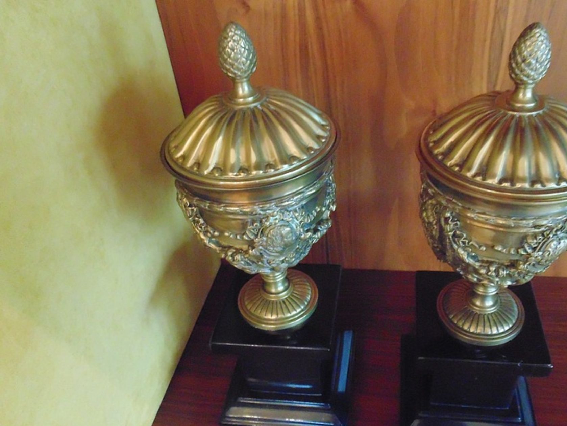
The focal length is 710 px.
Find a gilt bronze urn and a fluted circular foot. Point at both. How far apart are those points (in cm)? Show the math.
Gilt bronze urn: at (265, 237), depth ≈ 52.4 cm
Fluted circular foot: at (481, 319), depth ≈ 59.6 cm
Gap in the image plane ≈ 18.9 cm
Depth gap = 59.6 - 52.4 = 7.2 cm
Straight-line distance = √(gap in the image plane² + depth gap²) = √(18.9² + 7.2²) = 20.2 cm
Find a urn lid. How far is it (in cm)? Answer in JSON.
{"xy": [517, 138], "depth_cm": 48.4}
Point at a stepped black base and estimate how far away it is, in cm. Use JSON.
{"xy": [469, 384], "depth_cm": 61.5}
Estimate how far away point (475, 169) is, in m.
0.486
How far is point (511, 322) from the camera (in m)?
0.597
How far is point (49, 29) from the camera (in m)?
0.509
